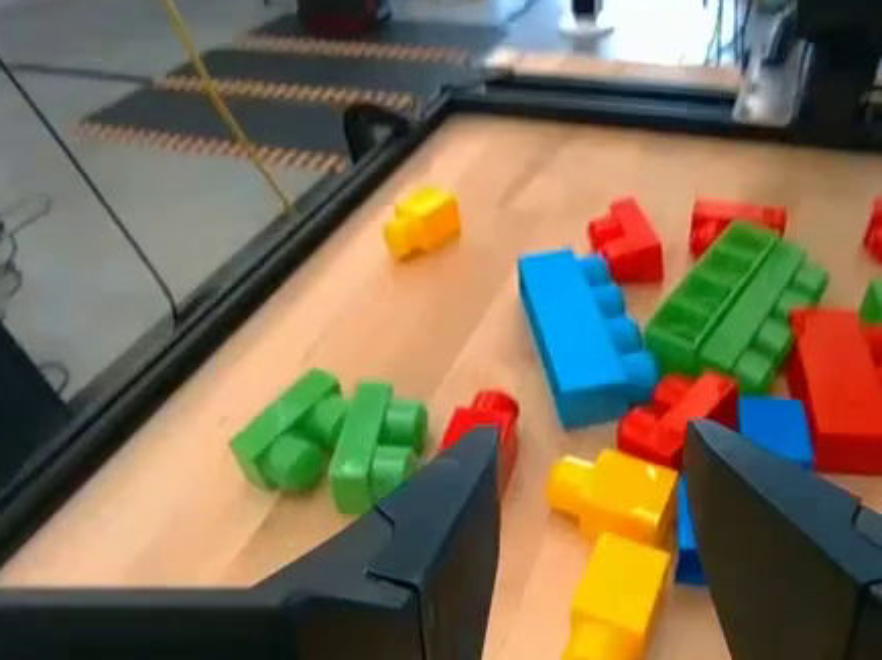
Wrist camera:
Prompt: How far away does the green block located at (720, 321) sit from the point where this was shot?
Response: 0.377 metres

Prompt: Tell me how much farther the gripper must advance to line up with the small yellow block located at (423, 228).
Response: 0.400 metres

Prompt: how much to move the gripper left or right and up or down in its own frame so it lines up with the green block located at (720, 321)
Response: right: 0.098 metres, then down: 0.058 metres

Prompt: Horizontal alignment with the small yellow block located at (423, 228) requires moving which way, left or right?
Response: left

